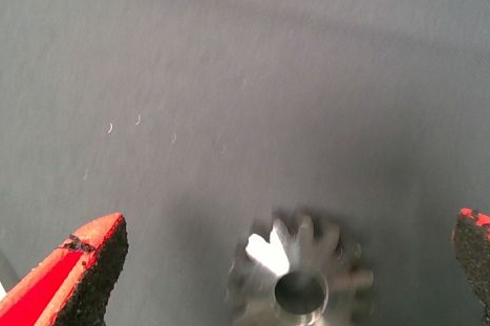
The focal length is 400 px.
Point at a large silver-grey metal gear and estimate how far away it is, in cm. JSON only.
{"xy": [298, 287], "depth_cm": 12.8}
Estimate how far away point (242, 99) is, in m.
0.142
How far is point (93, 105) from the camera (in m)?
0.142
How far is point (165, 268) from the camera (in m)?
0.141
